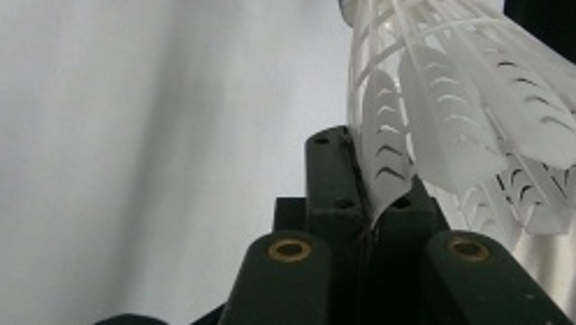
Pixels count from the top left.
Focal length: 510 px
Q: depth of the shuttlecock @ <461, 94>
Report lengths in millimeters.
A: 81 mm
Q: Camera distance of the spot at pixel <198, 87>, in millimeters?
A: 217 mm
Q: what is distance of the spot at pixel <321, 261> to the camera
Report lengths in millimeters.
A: 73 mm
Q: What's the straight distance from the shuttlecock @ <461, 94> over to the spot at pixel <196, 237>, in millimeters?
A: 155 mm
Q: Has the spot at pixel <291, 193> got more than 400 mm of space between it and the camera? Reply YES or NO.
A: NO
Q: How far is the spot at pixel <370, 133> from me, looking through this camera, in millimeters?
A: 92 mm
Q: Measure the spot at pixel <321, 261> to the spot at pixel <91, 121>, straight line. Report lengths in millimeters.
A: 161 mm
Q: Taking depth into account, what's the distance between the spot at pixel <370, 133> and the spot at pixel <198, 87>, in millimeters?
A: 138 mm
